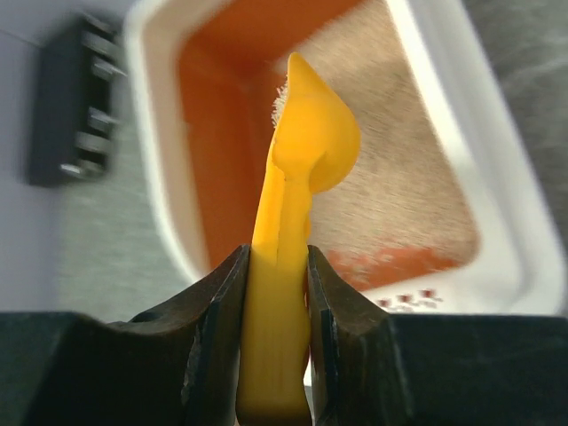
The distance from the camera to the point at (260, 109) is 453 millimetres.
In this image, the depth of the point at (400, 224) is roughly 346 millimetres.
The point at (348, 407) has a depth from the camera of 53 millimetres.
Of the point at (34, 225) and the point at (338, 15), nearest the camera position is the point at (338, 15).
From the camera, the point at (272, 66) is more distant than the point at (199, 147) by 64 millimetres.
